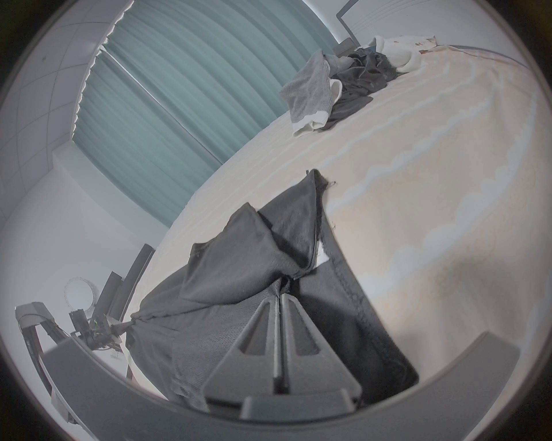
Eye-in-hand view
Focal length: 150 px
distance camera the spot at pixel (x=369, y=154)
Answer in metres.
I'd say 0.137 metres.
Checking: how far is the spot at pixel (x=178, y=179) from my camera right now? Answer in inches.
Roughly 69.1 inches.
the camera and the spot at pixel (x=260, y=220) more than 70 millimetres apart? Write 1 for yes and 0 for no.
1
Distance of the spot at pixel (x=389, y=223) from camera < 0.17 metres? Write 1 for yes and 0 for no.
1
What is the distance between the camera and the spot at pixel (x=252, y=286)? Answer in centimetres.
Roughly 11.3 centimetres.
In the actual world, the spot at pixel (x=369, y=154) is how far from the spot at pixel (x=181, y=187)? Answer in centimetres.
Around 224.7 centimetres, point to point.
